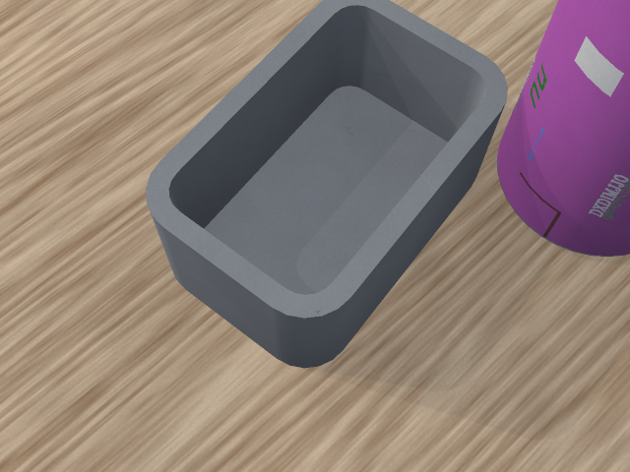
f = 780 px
the tray near 325,174 depth (from camera) - 274mm
depth of pixel 504,121 - 289mm
real distance pixel 604,370 to the tray near 325,174 - 112mm
pixel 330,288 observed depth - 209mm
camera depth of pixel 511,294 - 258mm
pixel 604,370 distance from lens - 247mm
